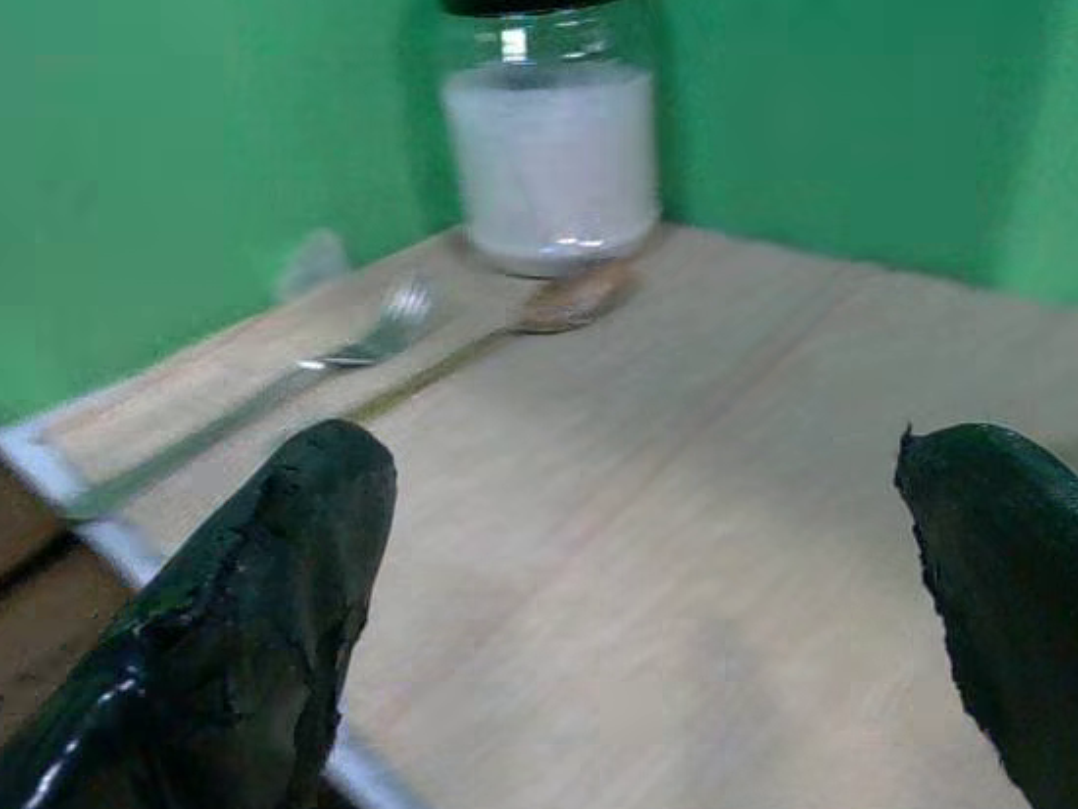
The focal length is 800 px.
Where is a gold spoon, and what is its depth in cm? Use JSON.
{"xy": [581, 300], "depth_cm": 38.5}
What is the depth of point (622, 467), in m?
0.300
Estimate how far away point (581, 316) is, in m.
0.380
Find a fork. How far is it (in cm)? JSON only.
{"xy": [406, 310], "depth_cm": 39.7}
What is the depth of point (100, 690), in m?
0.056
